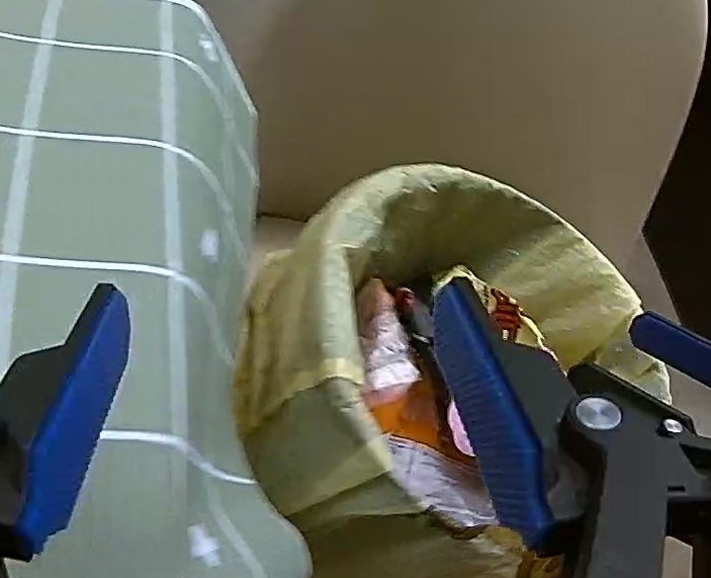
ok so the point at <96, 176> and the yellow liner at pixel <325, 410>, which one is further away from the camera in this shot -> the yellow liner at pixel <325, 410>
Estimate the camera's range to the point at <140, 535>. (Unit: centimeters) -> 13.3 cm
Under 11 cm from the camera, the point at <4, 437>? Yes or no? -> yes
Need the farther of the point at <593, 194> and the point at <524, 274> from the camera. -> the point at <593, 194>
